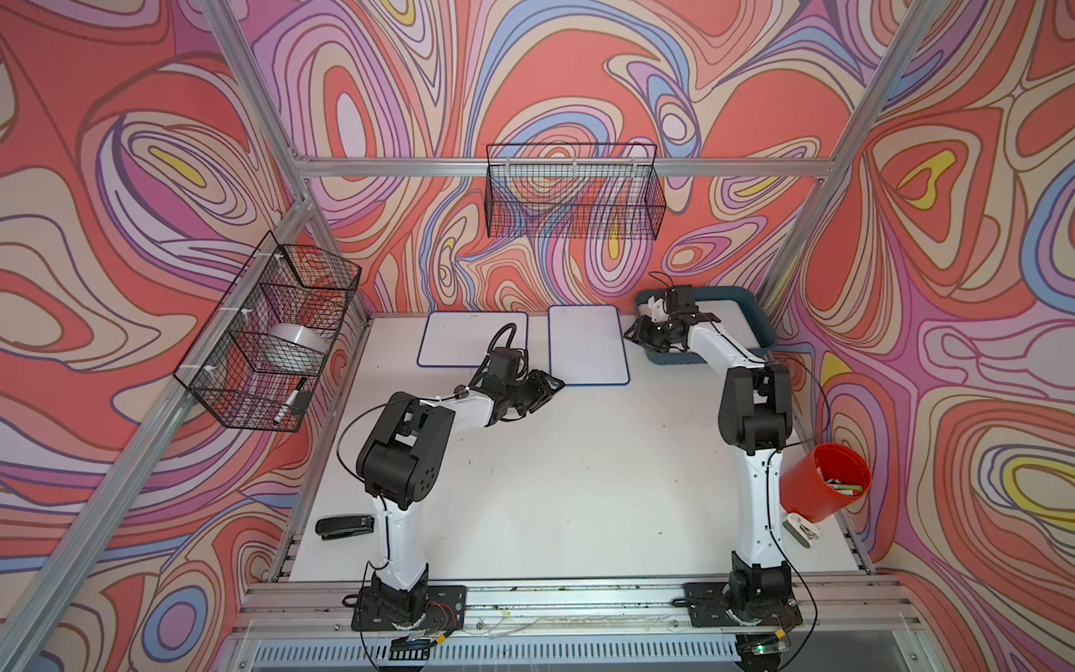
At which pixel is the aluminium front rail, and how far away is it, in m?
(582, 611), 0.755 m
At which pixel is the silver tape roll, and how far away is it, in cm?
(287, 349), 70.9 cm
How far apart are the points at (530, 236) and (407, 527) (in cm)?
76.8
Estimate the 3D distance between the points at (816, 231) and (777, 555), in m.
0.772
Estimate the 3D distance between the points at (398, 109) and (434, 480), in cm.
74.3
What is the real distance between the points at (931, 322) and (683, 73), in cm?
63.5
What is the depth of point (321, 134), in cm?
86.6
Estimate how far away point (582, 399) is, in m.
1.047
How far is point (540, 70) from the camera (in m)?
0.798
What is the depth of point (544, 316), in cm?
123.8
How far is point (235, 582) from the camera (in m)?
0.739
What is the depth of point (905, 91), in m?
0.758
